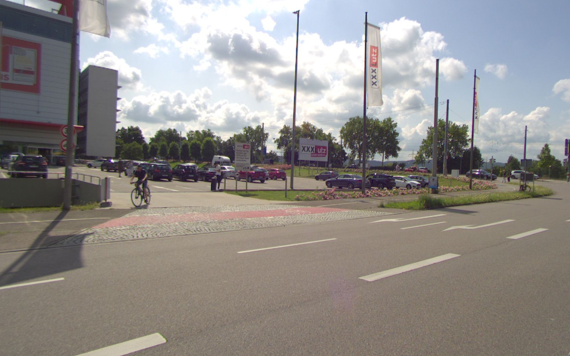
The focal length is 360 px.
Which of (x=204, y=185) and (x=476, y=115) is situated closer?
(x=204, y=185)

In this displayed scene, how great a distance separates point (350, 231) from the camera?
405 inches

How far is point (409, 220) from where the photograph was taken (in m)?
12.9

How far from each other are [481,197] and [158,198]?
18579 mm

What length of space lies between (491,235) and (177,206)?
1102 centimetres

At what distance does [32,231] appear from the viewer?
887 cm

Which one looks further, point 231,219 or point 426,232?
point 231,219

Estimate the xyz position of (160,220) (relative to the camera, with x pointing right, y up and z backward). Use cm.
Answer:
(-385, -126, -1128)

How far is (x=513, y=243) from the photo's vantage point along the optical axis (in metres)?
8.13

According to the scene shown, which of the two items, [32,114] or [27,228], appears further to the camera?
[32,114]

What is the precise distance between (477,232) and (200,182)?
88.5 feet

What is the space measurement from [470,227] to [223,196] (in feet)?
42.4

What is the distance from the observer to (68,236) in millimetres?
8576

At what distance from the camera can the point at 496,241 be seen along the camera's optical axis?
8.46m

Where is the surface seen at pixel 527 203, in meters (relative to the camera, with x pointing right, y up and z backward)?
(14.00, -1.42, -20.51)

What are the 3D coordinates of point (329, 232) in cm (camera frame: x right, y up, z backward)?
(126, -147, -1010)

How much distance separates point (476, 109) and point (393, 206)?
20.6 meters

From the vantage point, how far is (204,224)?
11061mm

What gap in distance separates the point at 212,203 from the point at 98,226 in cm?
684

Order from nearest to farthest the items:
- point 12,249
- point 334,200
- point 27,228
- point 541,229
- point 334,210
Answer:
point 12,249, point 27,228, point 541,229, point 334,210, point 334,200

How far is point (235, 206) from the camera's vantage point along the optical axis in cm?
1574

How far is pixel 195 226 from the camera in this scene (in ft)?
34.6

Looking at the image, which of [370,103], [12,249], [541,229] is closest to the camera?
[12,249]
